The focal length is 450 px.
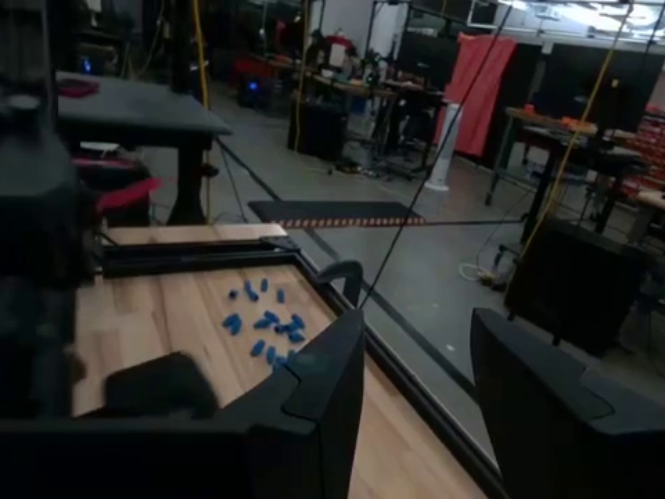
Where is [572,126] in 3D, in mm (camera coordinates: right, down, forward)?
(1502, -767, 2689)

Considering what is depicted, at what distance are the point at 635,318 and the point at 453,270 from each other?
1.133 meters

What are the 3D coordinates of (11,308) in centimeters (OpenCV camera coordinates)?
(-14.8, 2.7, 22.1)

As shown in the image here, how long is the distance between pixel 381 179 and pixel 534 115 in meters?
1.916

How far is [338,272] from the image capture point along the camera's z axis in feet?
2.504

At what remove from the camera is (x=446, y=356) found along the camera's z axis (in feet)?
6.692

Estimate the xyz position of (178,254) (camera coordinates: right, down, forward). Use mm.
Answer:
(-252, 8, 767)

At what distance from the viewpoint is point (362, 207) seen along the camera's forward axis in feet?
12.451

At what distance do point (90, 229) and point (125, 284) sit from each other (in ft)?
1.379

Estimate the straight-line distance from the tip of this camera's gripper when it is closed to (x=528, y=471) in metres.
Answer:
0.042

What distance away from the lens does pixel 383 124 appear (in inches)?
191.79

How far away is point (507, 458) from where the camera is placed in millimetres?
80

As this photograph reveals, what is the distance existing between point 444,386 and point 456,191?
3.223 metres

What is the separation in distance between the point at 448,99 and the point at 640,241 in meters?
2.792

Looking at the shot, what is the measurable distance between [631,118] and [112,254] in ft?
8.628

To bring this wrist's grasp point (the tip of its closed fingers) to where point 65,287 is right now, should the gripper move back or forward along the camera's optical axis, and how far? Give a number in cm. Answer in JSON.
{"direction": "forward", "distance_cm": 15.4}

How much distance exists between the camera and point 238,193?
3.571 m

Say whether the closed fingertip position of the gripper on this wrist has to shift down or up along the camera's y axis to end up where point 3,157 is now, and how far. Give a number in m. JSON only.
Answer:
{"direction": "up", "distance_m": 0.061}

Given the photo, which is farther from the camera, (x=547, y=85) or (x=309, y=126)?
(x=309, y=126)

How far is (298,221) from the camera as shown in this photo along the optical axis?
10.735ft

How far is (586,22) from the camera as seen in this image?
448.0 cm

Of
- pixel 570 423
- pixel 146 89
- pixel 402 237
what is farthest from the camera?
pixel 402 237

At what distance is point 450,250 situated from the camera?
3.245 metres

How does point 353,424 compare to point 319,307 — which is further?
point 319,307

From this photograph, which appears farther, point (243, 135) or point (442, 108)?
point (243, 135)

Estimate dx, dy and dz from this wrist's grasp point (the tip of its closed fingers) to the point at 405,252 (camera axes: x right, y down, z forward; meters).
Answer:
(0.482, 0.005, 2.948)

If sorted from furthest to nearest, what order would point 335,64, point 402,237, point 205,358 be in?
point 335,64 > point 402,237 > point 205,358
